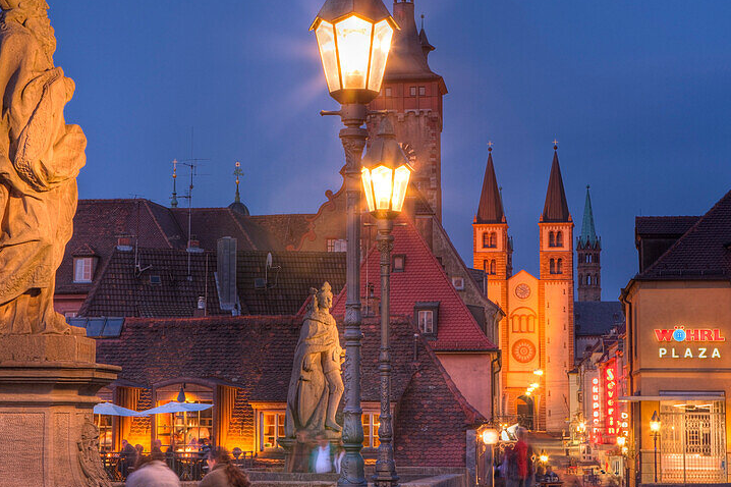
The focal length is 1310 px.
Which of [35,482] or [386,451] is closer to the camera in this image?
[35,482]

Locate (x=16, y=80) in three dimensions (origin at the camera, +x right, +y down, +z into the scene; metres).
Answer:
(-2.41, -1.12, 9.02)

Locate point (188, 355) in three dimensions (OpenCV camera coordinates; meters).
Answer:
(-5.79, 3.65, 43.08)

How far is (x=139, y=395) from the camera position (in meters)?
42.4

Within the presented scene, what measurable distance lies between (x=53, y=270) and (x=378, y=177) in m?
5.53

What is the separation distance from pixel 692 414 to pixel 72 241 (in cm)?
3714

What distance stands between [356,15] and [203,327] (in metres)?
34.0

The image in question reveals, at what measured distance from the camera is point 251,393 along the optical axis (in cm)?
4109

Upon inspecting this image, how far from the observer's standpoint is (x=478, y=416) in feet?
127

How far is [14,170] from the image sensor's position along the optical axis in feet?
29.2

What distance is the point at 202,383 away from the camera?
4130cm

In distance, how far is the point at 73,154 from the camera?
9226mm

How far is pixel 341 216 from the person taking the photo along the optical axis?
2725 inches

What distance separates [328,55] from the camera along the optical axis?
11.1 metres

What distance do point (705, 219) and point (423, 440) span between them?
16.4m

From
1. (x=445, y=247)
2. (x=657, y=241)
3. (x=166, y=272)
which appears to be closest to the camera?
(x=657, y=241)

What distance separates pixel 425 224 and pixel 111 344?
3283cm

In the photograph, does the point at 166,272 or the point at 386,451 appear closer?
the point at 386,451

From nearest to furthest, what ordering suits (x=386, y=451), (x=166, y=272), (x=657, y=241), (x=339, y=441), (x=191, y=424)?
1. (x=386, y=451)
2. (x=339, y=441)
3. (x=191, y=424)
4. (x=657, y=241)
5. (x=166, y=272)

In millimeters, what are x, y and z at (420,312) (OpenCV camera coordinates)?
(2148, 2661, 51124)

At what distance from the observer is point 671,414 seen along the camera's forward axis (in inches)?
1807

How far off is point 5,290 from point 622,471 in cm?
5235

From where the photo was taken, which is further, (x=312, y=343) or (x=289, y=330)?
(x=289, y=330)
